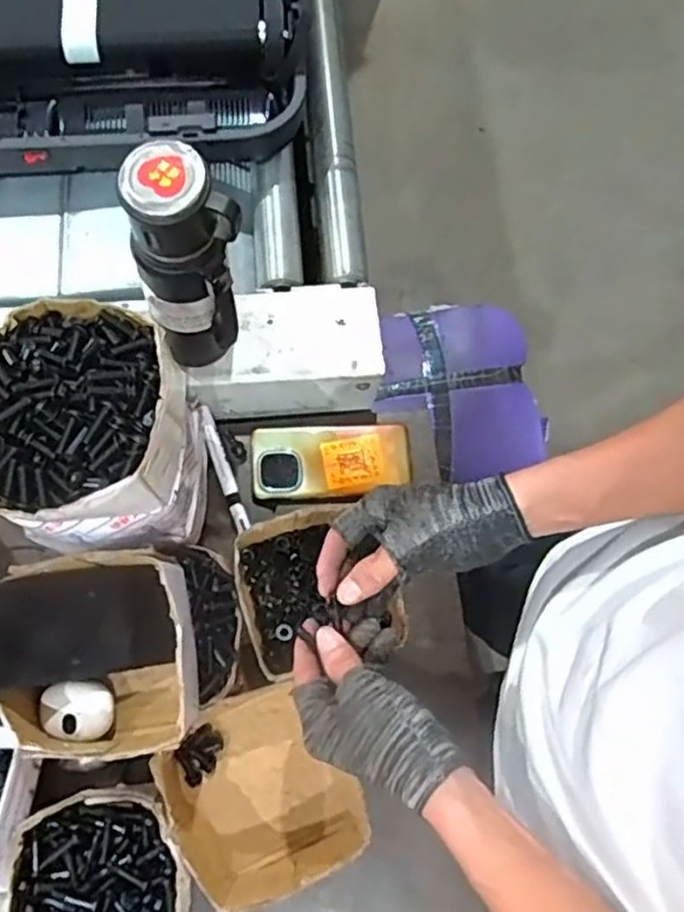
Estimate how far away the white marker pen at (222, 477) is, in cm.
71.1
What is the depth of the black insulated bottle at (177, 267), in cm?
57.3
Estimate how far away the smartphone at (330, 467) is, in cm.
72.0
